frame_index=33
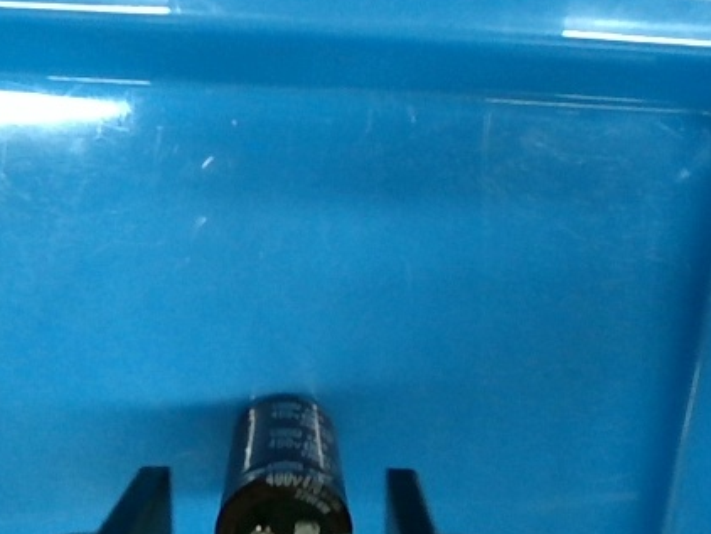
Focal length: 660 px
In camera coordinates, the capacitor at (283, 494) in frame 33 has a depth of 5.5 inches.
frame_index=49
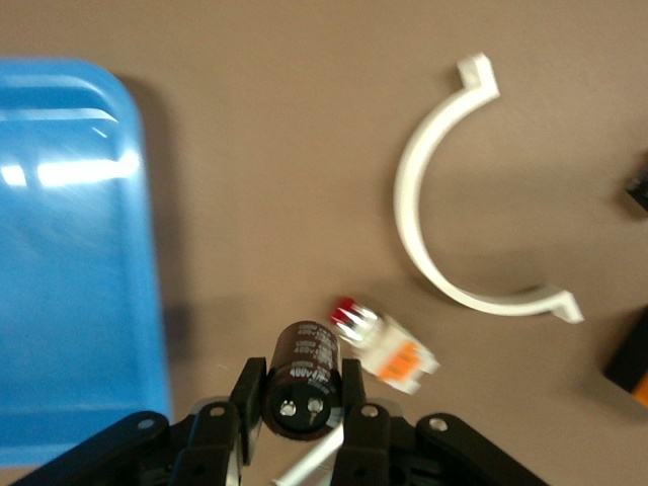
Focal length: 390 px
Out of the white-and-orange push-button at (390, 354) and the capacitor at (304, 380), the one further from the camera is the white-and-orange push-button.
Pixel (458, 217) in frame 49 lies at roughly 11.3 inches from the camera.
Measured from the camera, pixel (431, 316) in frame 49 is 11.8 inches away.
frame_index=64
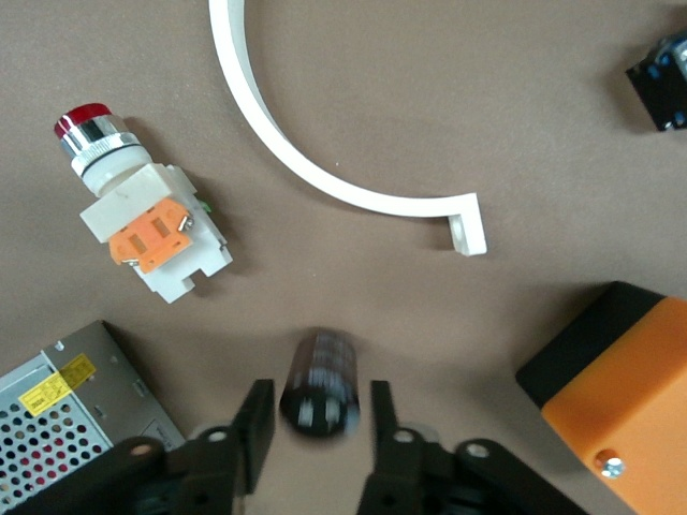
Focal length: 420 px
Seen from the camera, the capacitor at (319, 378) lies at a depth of 5.8 inches.
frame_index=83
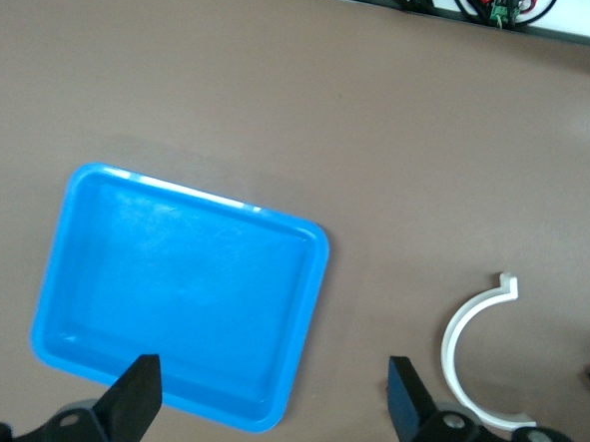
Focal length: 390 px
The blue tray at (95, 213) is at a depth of 19.9 inches.
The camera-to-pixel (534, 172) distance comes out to 18.2 inches.
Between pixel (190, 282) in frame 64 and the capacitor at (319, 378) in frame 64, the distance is 2.9 inches.
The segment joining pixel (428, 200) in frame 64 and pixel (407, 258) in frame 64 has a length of 1.5 inches.
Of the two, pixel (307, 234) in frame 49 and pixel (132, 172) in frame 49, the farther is pixel (307, 234) in frame 49.
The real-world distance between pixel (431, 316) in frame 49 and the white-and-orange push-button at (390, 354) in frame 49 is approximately 2.0 inches.
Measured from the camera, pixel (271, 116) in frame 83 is 19.2 inches away.
